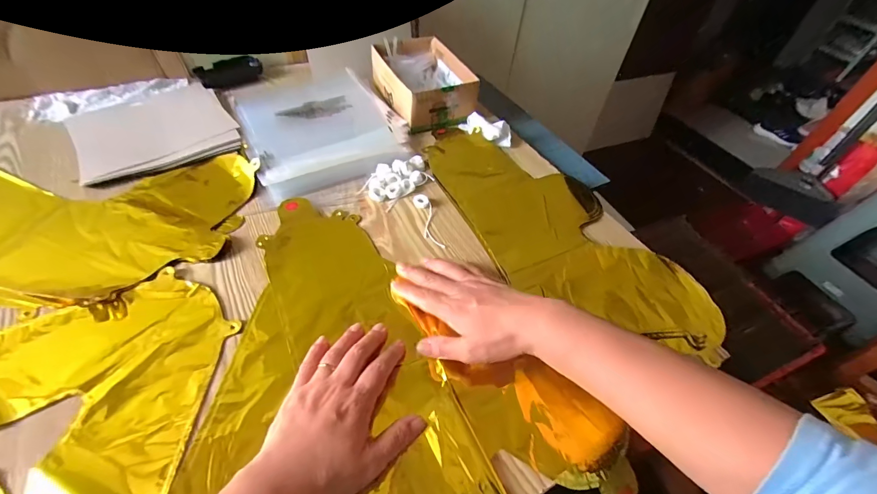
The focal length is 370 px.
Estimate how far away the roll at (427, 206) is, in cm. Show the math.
Edge pixels: (419, 193), (437, 246)
True span ≈ 7.3 cm
Span in pixels = √((437 − 419)² + (246 − 193)²) = 56 px
Distance = focal length × true span / span in pixels = 370 × 7.3 / 56 = 48.2 cm
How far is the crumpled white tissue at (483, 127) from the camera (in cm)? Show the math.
Edge pixels: (459, 124), (511, 145)
True span ≈ 9.1 cm
Span in pixels = √((511 − 459)² + (145 − 124)²) = 56 px
Distance = focal length × true span / span in pixels = 370 × 9.1 / 56 = 60.1 cm
